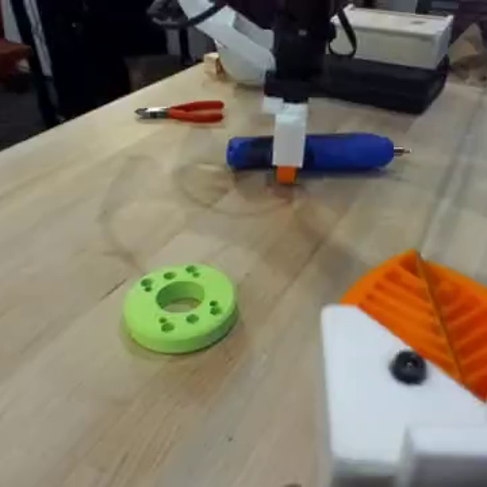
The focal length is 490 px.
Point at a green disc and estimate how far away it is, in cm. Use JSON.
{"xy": [180, 302], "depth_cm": 41.1}
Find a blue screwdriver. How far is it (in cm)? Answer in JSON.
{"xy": [342, 153], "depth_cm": 59.1}
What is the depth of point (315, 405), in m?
0.339
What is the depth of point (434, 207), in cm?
55.8
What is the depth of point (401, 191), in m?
0.584
